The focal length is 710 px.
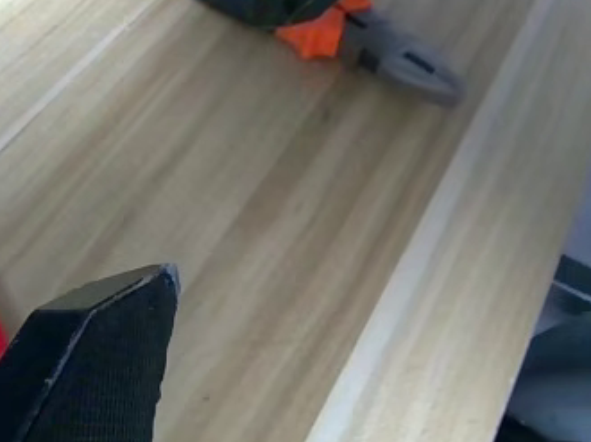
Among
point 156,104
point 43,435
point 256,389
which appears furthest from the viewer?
point 156,104

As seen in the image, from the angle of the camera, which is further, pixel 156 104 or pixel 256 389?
pixel 156 104

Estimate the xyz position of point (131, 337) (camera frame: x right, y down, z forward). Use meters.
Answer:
(-0.020, 0.014, 0.087)

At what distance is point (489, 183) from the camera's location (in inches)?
11.15

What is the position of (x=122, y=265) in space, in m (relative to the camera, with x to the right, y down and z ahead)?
(-0.057, 0.015, 0.240)

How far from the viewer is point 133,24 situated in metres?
0.29

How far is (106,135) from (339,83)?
0.10 metres

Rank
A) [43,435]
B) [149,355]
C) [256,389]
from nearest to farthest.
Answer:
1. [43,435]
2. [149,355]
3. [256,389]

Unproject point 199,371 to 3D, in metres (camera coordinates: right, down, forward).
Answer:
(-0.030, 0.048, 0.229)

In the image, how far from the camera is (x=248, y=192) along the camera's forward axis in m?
0.26

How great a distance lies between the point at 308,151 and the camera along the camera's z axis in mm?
275

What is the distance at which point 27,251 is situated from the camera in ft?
0.78

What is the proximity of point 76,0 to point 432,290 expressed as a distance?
182mm

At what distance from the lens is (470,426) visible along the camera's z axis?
232mm

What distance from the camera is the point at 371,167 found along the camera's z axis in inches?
10.92

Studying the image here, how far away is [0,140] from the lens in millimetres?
254

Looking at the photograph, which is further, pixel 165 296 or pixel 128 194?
pixel 128 194

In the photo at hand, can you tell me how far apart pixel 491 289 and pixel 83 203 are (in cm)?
15.0

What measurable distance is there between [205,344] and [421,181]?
0.11 m

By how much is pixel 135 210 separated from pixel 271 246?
0.05 m

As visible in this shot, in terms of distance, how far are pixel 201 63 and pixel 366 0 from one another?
0.232 ft

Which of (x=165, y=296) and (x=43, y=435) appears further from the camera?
(x=165, y=296)

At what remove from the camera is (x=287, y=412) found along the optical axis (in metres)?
0.23
